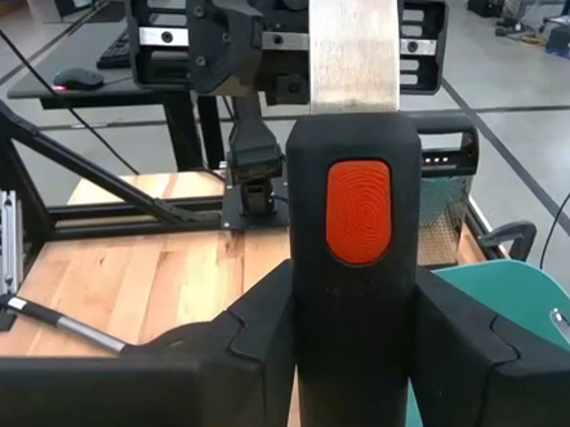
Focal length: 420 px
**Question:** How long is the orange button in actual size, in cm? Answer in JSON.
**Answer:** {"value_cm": 2.0}

